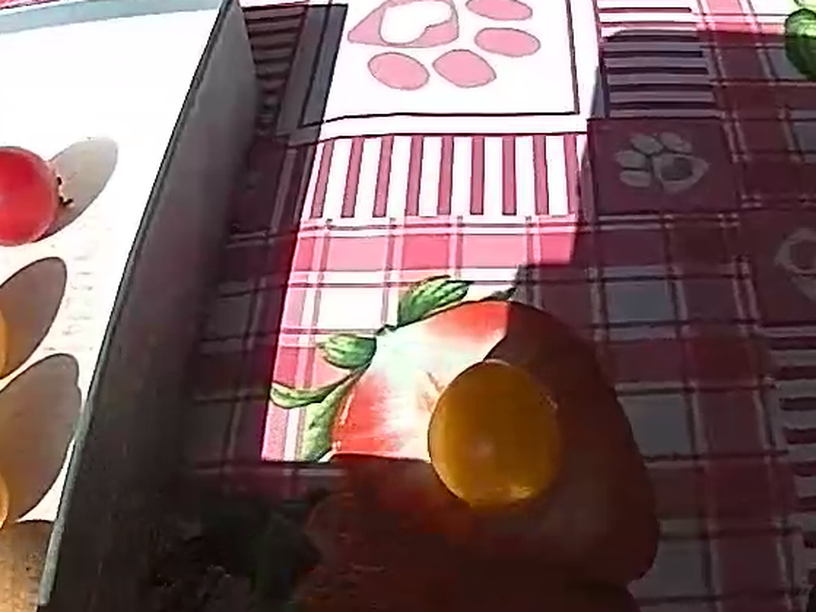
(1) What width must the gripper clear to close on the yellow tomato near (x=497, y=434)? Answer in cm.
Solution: ~2.2 cm
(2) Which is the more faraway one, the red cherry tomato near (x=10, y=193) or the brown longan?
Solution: the red cherry tomato
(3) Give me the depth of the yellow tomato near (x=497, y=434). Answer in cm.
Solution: ~13.3 cm
